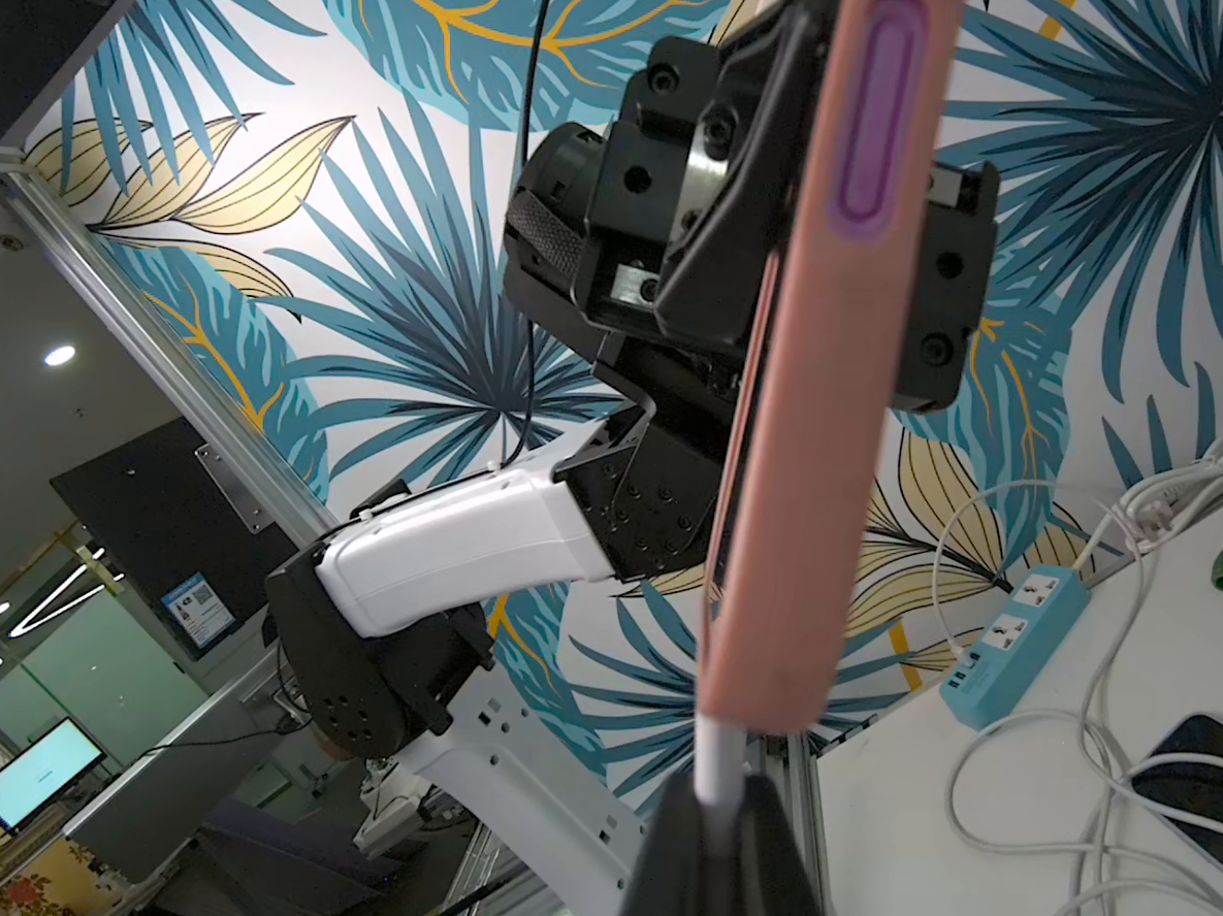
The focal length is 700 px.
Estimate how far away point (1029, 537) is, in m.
0.717
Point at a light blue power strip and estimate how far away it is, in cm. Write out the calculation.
Pixel: (982, 691)
Opposite edges: (959, 720), (1072, 570)
Size in the image = sqrt((1072 - 959)^2 + (720 - 570)^2) = 188 px
True size: about 16.5 cm
Distance = focal length * true size / size in the image = 700 * 16.5 / 188 = 61.4 cm
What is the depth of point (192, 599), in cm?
77.4
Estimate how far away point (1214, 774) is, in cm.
44.0
